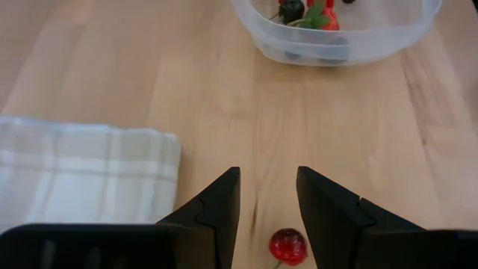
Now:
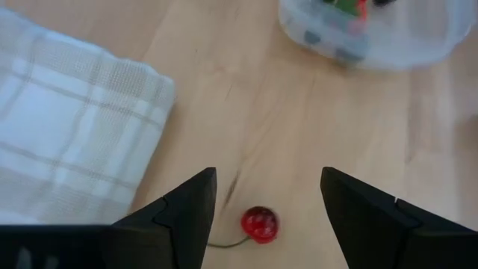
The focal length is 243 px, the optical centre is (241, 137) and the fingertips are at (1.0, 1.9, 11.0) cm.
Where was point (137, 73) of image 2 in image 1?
[143, 138]
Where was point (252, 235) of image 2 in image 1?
[283, 260]
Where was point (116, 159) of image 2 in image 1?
[143, 217]
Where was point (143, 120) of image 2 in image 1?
[156, 179]
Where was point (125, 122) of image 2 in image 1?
[141, 184]
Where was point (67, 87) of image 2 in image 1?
[88, 167]
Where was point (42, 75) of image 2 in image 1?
[67, 164]
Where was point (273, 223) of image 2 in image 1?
[300, 242]
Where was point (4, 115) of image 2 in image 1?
[45, 206]
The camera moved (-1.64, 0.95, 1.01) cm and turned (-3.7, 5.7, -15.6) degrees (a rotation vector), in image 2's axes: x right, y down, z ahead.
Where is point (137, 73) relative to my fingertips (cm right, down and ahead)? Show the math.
Same point in image 1: (143, 138)
Lens distortion: small
Corrected for the turn = (143, 138) rotated by (3.7, -5.7, 15.6) degrees = (119, 91)
Disparity in x = 119 - 137 = -18 px
Pixels from centre = 119 - 241 = -122 px
Depth = (focal length * move right - pixels from centre * move ahead) / disparity = (243 * (-1.64) - (-122) * 1.01) / (-18) = (-398.52 - (-123.22)) / (-18) = -275.3 / (-18) = 15.3 cm
Right of the camera = (x - centre x) * depth / focal length = (137 - 241) * 15.3 / 243 = -6.5 cm
Down from the camera = (y - centre y) * depth / focal length = (73 - 137) * 15.3 / 243 = -4.0 cm
From the fingertips = (right, down, depth) - fingertips = (-6.5, -4.0, 15.3) - (1.0, 1.9, 11.0) = (-7.5, -5.9, 4.3) cm
Between the fingers? no
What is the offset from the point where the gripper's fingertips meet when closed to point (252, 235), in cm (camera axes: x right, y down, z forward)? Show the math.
Same point in image 1: (283, 260)
Lens distortion: small
Corrected for the turn = (283, 260) rotated by (3.7, -5.7, 15.6) degrees = (227, 244)
Disparity in x = 227 - 252 = -25 px
Pixels from centre = 227 - 241 = -14 px
Depth = (focal length * move right - pixels from centre * move ahead) / disparity = (243 * (-1.64) - (-14) * 1.01) / (-25) = (-398.52 - (-14.14)) / (-25) = -384.38 / (-25) = 15.4 cm
Right of the camera = (x - centre x) * depth / focal length = (252 - 241) * 15.4 / 243 = 0.7 cm
Down from the camera = (y - centre y) * depth / focal length = (235 - 137) * 15.4 / 243 = 6.2 cm
From the fingertips = (right, down, depth) - fingertips = (0.7, 6.2, 15.4) - (1.0, 1.9, 11.0) = (-0.3, 4.3, 4.4) cm
Between the fingers? no
